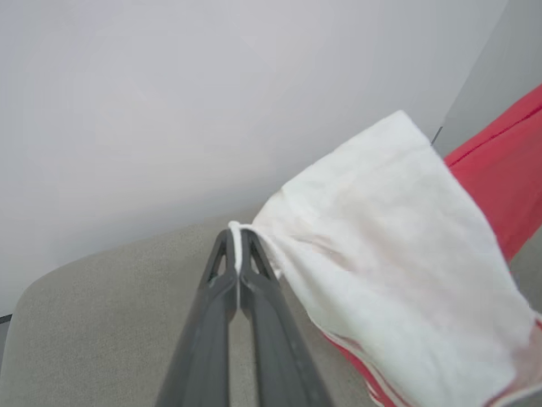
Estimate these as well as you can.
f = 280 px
camera to the point at <179, 63> distance pls
Answer:
roughly 38.0 cm
So how far away from us is the point at <144, 250> in this picture?
Answer:
roughly 45.5 cm
The point at <132, 291> further away than the point at <34, 241>? Reply YES or NO.
Answer:
NO
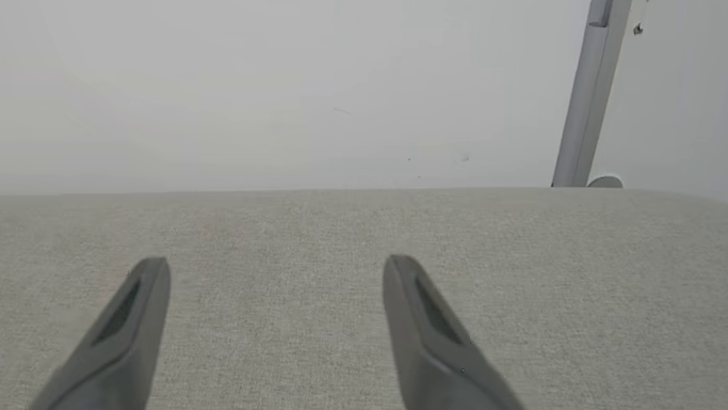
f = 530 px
camera to the point at <382, 104> distance pls
Answer:
roughly 61.8 cm
So how far away from us is the point at <246, 47> in this picture?
Answer:
roughly 56.6 cm
The point at <249, 403> further away than the point at <494, 299>? Reply YES or NO.
Answer:
NO
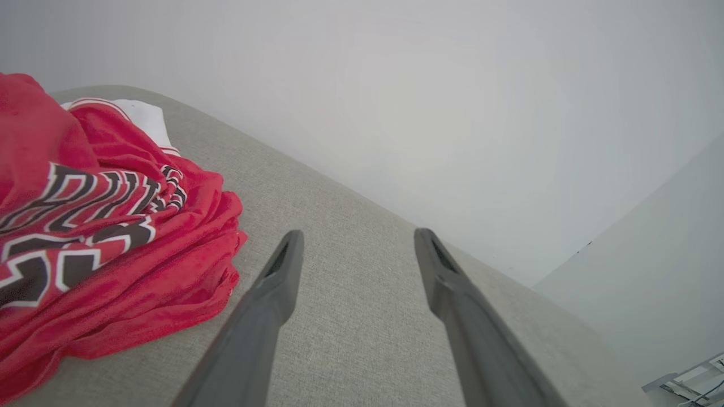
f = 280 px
camera to the point at <237, 131> distance pls
Answer:
roughly 41.7 cm
So how far away from us is the point at <294, 96> in this picture?
Answer:
roughly 53.3 cm
The point at <204, 103> further away than the point at <269, 215>? Reply YES or NO.
Answer:
YES
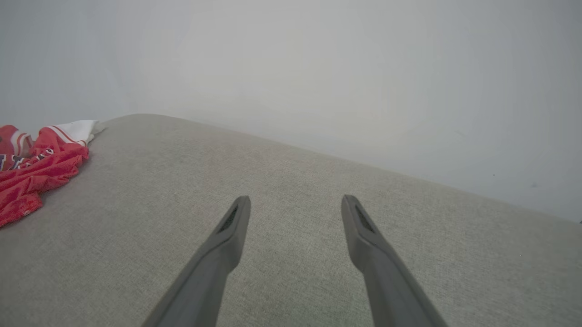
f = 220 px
camera to the point at <302, 235> distance pls
Answer:
roughly 23.0 cm
So how far away from us is the point at <288, 235> in this picture?
Answer:
roughly 23.0 cm
The point at <212, 253> further away than the point at <315, 99>? Reply YES or NO.
Answer:
NO
